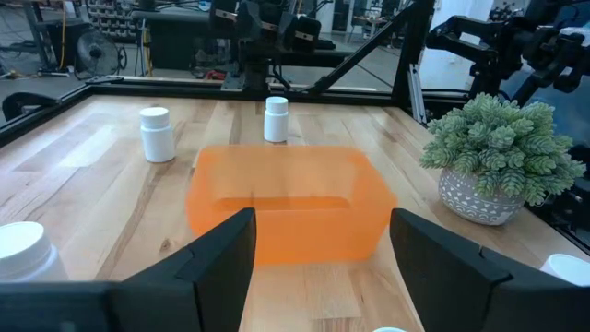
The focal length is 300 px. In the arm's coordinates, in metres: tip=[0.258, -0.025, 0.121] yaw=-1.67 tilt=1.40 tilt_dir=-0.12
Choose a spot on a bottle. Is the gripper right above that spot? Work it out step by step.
Bottle: at (157, 128)
Going straight down, the gripper lands: below the image
Gap right in the image ≈ -0.195 m
Gap up in the image ≈ 0.298 m
Image right, in the arm's axes = (cos(yaw), sin(yaw)) = (cos(-1.67), sin(-1.67)) = (-0.099, -0.995)
Image up, in the arm's axes = (-sin(yaw), cos(yaw)) = (0.995, -0.099)
Move = gap right × image right + gap up × image up = -0.195 × (-0.099, -0.995) + 0.298 × (0.995, -0.099) = (0.316, 0.165) m
Target = tip + move = (0.258, -0.025) + (0.316, 0.165) = (0.574, 0.140) m
Distance to move = √(0.316² + 0.165²) = 0.356 m
Lined up (within 0.02 m)? 0.356 ≥ 0.02, so no
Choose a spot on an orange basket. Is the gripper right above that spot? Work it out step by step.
Orange basket: at (314, 188)
Going straight down, the gripper lands: below the image
Gap right in the image ≈ 0.024 m
Gap up in the image ≈ 0.229 m
Image right, in the arm's axes = (cos(yaw), sin(yaw)) = (cos(-1.67), sin(-1.67)) = (-0.099, -0.995)
Image up, in the arm's axes = (-sin(yaw), cos(yaw)) = (0.995, -0.099)
Move = gap right × image right + gap up × image up = 0.024 × (-0.099, -0.995) + 0.229 × (0.995, -0.099) = (0.225, -0.047) m
Target = tip + move = (0.258, -0.025) + (0.225, -0.047) = (0.483, -0.072) m
Distance to move = √(0.225² + (-0.047)²) = 0.230 m
Lined up (within 0.02 m)? 0.230 ≥ 0.02, so no
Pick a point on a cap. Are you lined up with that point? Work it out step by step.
Cap: at (25, 244)
Going straight down, the gripper lands: below the image
Gap right in the image ≈ -0.180 m
Gap up in the image ≈ 0.056 m
Image right, in the arm's axes = (cos(yaw), sin(yaw)) = (cos(-1.67), sin(-1.67)) = (-0.099, -0.995)
Image up, in the arm's axes = (-sin(yaw), cos(yaw)) = (0.995, -0.099)
Move = gap right × image right + gap up × image up = -0.180 × (-0.099, -0.995) + 0.056 × (0.995, -0.099) = (0.074, 0.174) m
Target = tip + move = (0.258, -0.025) + (0.074, 0.174) = (0.332, 0.149) m
Distance to move = √(0.074² + 0.174²) = 0.189 m
Lined up (within 0.02 m)? 0.189 ≥ 0.02, so no
